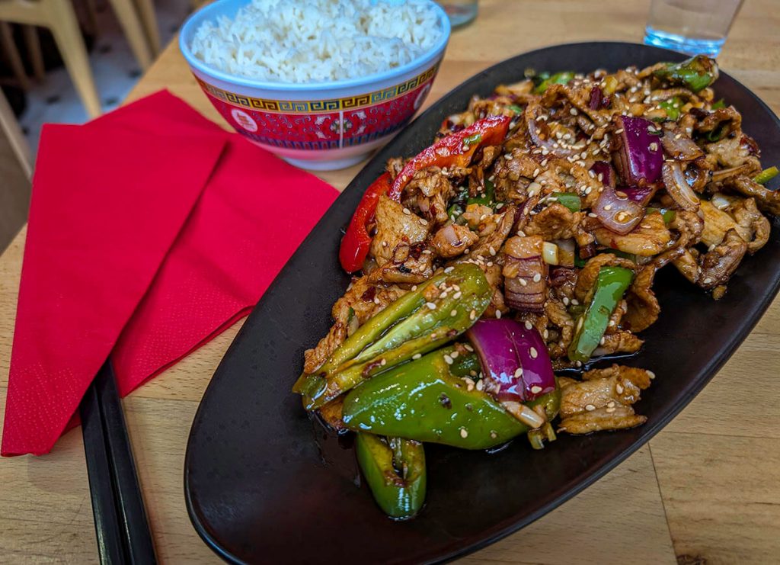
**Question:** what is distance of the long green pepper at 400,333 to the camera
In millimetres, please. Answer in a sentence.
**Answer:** The camera sees the long green pepper at 400,333 at a depth of 254 millimetres.

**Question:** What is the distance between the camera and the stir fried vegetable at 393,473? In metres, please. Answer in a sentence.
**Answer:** The estimated depth of the stir fried vegetable at 393,473 from the camera is 0.23 metres.

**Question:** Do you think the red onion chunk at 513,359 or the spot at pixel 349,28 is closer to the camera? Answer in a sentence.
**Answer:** In the depth comparison of the red onion chunk at 513,359 and the spot at pixel 349,28, the closer one is the red onion chunk at 513,359.

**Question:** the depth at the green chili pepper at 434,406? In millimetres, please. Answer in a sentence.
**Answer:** Measured from the camera, the green chili pepper at 434,406 is 238 millimetres away.

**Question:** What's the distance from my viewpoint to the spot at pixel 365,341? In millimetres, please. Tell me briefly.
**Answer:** The spot at pixel 365,341 sits 257 millimetres from the camera.

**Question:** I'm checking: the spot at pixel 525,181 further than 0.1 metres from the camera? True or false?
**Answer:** true

